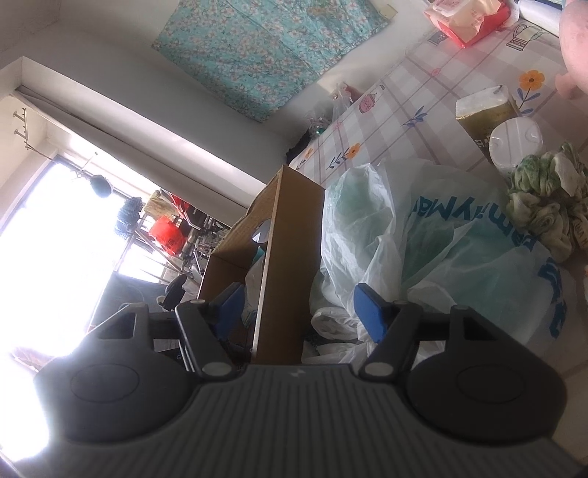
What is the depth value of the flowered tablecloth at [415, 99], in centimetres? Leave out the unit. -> 40
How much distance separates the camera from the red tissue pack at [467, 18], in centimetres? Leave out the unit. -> 28
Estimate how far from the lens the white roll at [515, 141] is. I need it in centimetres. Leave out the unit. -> 15
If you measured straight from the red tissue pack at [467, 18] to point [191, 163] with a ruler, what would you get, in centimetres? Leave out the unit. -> 181
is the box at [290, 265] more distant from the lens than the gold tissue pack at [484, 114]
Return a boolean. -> True
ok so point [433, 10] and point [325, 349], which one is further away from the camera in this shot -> point [433, 10]
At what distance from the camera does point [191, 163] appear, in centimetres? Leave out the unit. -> 177
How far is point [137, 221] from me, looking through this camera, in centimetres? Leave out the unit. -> 240
